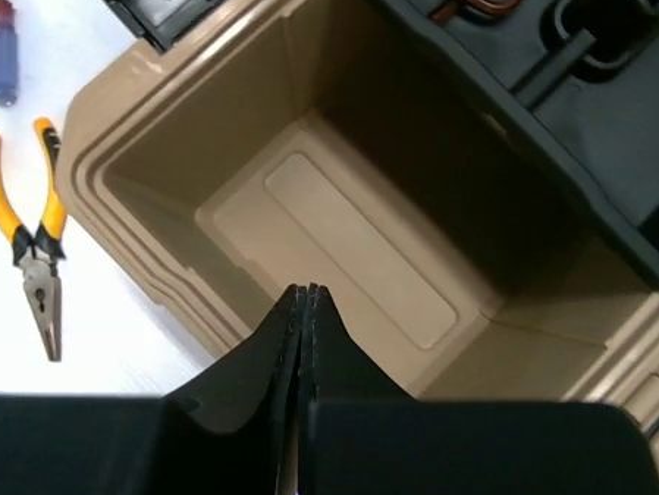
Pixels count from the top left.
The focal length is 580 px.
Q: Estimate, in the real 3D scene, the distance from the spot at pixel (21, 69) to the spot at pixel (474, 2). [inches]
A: Approximately 12.6 inches.
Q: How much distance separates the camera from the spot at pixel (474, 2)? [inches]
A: Approximately 10.9 inches.
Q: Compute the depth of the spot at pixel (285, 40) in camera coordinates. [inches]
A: Approximately 10.7 inches.
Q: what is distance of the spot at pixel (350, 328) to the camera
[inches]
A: Approximately 15.7 inches.
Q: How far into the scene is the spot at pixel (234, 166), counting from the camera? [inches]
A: Approximately 15.1 inches.
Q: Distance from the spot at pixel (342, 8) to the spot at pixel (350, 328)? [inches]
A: Approximately 8.3 inches.
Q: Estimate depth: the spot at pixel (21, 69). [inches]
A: Approximately 16.1 inches.
